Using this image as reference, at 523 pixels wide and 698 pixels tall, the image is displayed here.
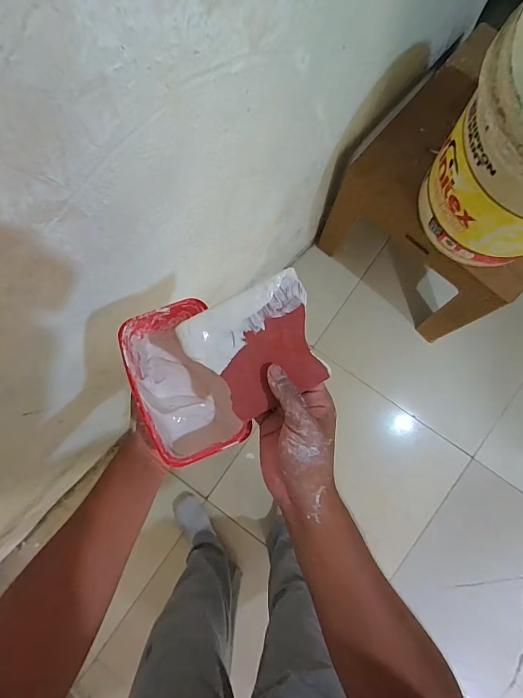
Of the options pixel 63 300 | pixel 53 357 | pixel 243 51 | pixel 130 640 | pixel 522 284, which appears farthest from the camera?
pixel 130 640

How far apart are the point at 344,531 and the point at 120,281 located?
0.431 metres

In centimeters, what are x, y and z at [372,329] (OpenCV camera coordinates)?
(37.7, -6.6, 129.2)

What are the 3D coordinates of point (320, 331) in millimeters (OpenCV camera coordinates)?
(200, -61, 1303)

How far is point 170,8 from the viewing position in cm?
29.9

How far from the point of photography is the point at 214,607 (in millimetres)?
876

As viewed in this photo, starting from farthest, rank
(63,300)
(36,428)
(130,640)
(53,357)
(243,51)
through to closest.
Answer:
(130,640) → (36,428) → (53,357) → (63,300) → (243,51)

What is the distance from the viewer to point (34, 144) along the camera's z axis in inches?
11.73

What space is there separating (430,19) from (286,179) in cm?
37.5

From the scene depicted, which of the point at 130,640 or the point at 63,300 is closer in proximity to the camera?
the point at 63,300

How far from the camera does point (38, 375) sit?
0.565 meters

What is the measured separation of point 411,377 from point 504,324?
1.409ft

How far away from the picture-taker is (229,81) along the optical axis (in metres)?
0.414

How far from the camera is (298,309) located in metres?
0.353

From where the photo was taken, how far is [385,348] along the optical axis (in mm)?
1301

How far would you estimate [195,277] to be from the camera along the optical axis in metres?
0.714

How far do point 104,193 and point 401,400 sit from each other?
117.9 centimetres

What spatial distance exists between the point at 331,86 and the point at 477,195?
11.21 inches

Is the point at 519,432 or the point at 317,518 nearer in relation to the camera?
the point at 317,518

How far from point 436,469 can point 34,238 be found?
4.205 ft

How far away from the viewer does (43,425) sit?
2.314ft

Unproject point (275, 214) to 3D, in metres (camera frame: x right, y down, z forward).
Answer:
(0.030, -0.287, 0.814)

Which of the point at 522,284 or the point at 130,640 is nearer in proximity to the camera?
the point at 522,284
